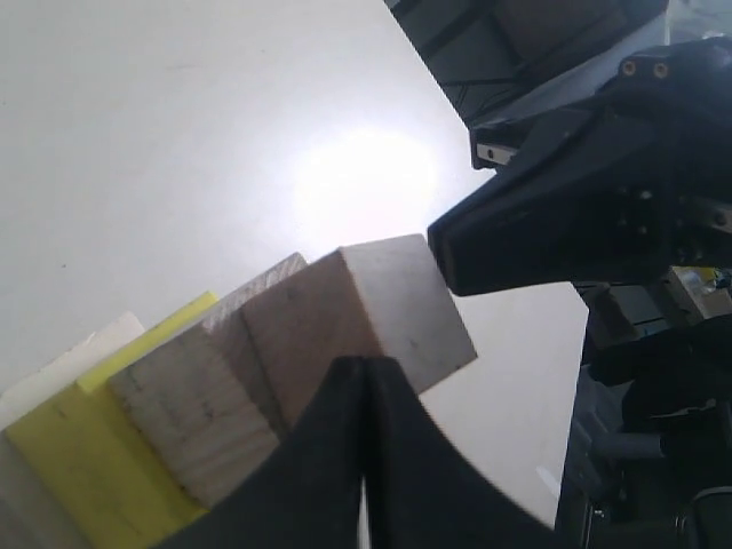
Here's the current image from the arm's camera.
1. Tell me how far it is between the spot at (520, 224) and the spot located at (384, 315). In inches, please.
2.6 in.
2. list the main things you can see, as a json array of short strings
["pale wooden blocks", "yellow block", "black gripper fingers", "white surface"]
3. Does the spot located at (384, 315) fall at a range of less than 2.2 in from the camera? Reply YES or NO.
NO.
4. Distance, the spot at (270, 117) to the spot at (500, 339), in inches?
14.2 in.
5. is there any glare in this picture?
yes, there's a bright blown-out spot of light reflecting off the pale surface.
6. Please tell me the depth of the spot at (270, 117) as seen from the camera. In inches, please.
20.3 in.
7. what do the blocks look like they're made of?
they look like they're made of wood, with some of it painted.
